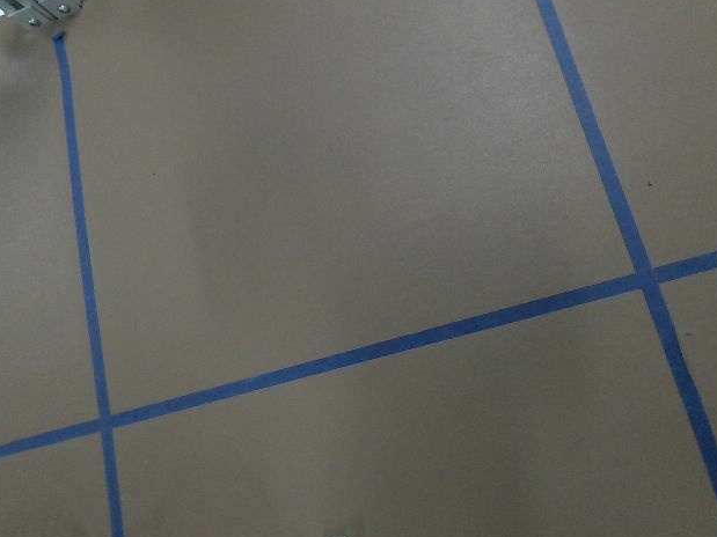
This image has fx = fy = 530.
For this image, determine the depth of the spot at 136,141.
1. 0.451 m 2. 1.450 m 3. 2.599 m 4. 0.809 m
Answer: 1.
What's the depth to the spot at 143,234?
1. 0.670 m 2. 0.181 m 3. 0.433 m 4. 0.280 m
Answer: 3.
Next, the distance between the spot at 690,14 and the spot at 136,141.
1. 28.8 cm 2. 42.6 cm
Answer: 2.
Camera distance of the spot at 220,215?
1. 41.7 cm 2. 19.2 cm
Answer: 1.
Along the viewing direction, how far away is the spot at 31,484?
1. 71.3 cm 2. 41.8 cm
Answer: 2.
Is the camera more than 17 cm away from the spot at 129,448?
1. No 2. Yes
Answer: 2.
